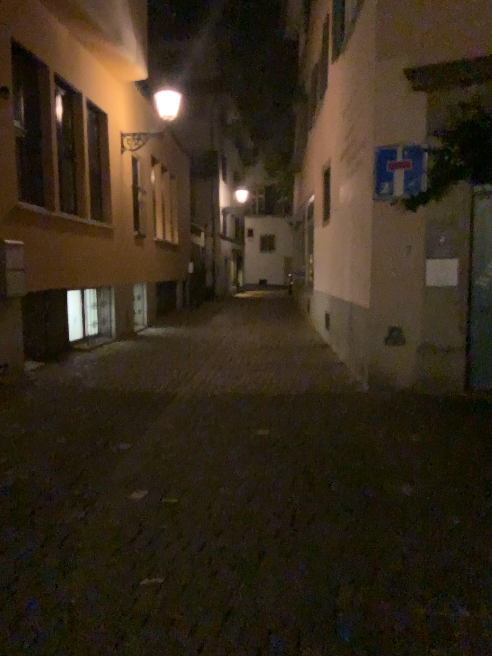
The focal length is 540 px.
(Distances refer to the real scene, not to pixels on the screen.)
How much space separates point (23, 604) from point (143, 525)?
0.79 metres

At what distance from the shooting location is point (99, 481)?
3568mm

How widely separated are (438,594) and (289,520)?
0.90 m

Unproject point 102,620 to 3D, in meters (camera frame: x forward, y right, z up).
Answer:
(2.22, -0.59, -1.24)

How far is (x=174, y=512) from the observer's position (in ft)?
10.3

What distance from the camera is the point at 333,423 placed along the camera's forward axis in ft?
15.4

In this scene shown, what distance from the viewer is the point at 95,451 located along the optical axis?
4.12 m

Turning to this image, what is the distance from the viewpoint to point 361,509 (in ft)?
10.2

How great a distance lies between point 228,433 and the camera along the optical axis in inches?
178

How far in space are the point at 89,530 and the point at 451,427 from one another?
2.95 m

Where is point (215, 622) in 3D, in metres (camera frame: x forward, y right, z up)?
(2.20, -0.12, -1.23)

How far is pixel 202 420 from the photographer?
490 centimetres

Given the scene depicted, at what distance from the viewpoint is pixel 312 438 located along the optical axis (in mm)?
4336

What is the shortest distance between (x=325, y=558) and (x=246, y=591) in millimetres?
465

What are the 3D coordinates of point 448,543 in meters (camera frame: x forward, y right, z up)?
(2.74, 1.04, -1.13)

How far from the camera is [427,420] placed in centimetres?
464
